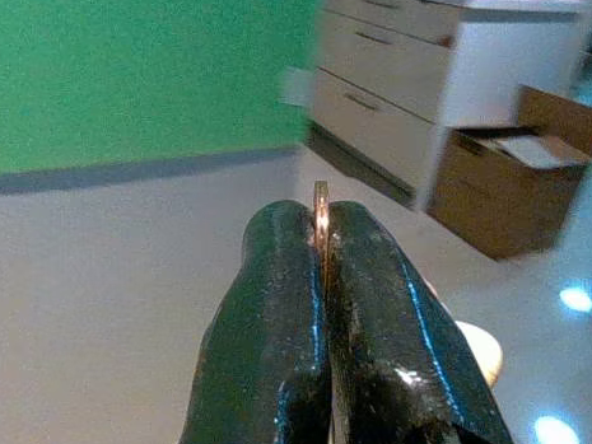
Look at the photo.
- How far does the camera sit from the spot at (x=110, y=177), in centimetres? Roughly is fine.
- Around 56 cm
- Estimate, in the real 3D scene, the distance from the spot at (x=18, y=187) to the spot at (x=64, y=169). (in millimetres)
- Around 49 mm
